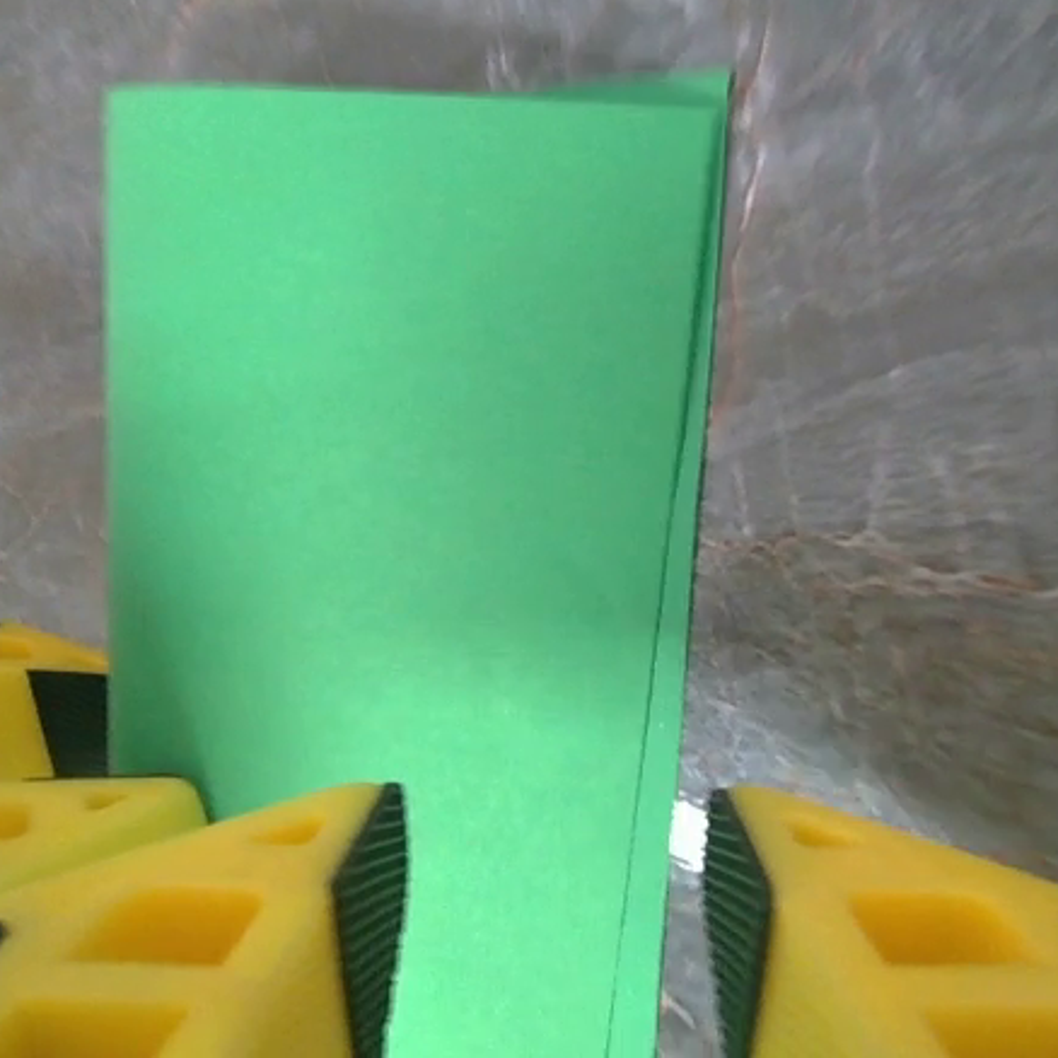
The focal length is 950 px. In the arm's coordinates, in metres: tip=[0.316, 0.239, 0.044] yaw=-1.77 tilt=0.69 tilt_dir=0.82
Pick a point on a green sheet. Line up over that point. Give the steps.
Green sheet: at (411, 320)
Going straight down, the gripper lands at: (678, 740)
Error right in the picture ≈ -0.031 m
Error up in the picture ≈ 0.050 m
Picture right, in the arm's axes = (cos(yaw), sin(yaw)) = (cos(-1.77), sin(-1.77)) = (-0.198, -0.980)
Picture up, in the arm's axes = (-sin(yaw), cos(yaw)) = (0.980, -0.198)
Move = error right · picture right + error up · picture up = -0.031 · (-0.198, -0.980) + 0.050 · (0.980, -0.198) = (0.055, 0.020) m
Target = tip + move = (0.316, 0.239) + (0.055, 0.020) = (0.371, 0.259) m
Length of the move = √(0.055² + 0.020²) = 0.059 m
Already lined up (within 0.02 m)? 0.059 ≥ 0.02, so no
